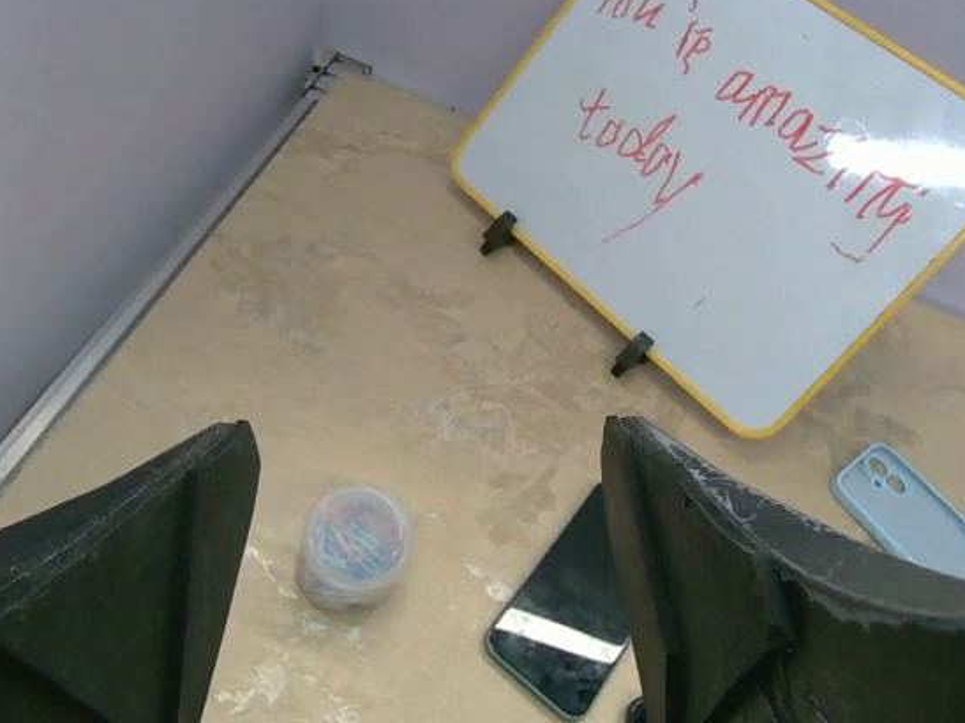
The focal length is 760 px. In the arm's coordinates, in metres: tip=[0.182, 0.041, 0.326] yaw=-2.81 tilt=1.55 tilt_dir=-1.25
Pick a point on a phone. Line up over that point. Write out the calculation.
Phone: pixel (561, 630)
Where the gripper would land: below the image
Offset right in the image ≈ 0.144 m
Offset up in the image ≈ 0.073 m
Image right, in the arm's axes = (cos(yaw), sin(yaw)) = (cos(-2.81), sin(-2.81)) = (-0.946, -0.326)
Image up, in the arm's axes = (-sin(yaw), cos(yaw)) = (0.326, -0.946)
Move = offset right × image right + offset up × image up = 0.144 × (-0.946, -0.326) + 0.073 × (0.326, -0.946) = (-0.112, -0.116) m
New position = tip + move = (0.182, 0.041) + (-0.112, -0.116) = (0.070, -0.075) m
Length of the move = √((-0.112)² + (-0.116)²) = 0.161 m
Lined up before the move (within 0.02 m)? 0.161 ≥ 0.02, so no
